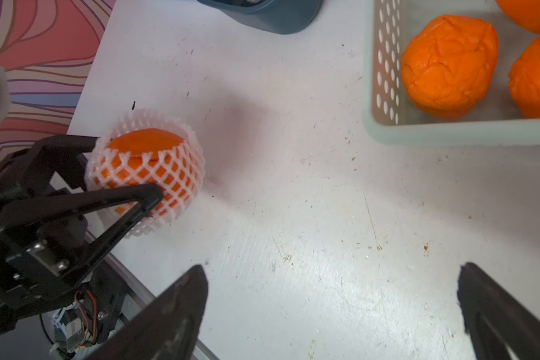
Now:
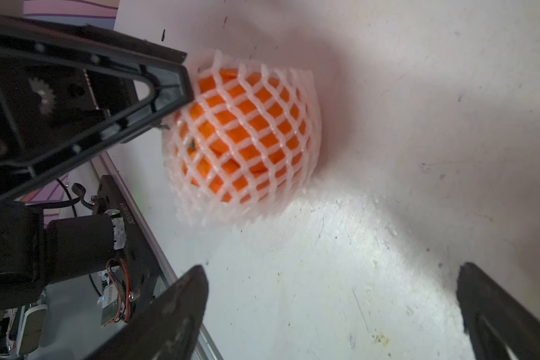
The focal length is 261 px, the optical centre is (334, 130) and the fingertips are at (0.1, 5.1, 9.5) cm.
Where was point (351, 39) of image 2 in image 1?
[266, 102]
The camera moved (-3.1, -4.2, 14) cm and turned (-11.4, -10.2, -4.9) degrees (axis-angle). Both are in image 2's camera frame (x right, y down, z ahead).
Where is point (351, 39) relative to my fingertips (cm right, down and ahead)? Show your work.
Match in image 1: (266, 102)
Lens distortion: small
Without the rotation = (266, 102) rotated by (11.4, 10.2, 4.9) degrees = (317, 45)
Disparity in x = 317 − 351 = -34 px
Pixels from centre = 317 − 334 = -17 px
Depth = (focal length × move right − pixels from centre × move ahead) ÷ disparity = (261 × (-3.1) − (-17) × 14) ÷ (-34) = (-809.1 − (-238)) ÷ (-34) = -571.1 ÷ (-34) = 16.8 cm
Right of the camera ≈ 1.1 cm
Down from the camera ≈ -5.5 cm
Offset = (right, down, depth) − fingertips = (1.1, -5.5, 16.8) − (0.1, 5.1, 9.5) = (1.0, -10.6, 7.3) cm
Between the fingers? no
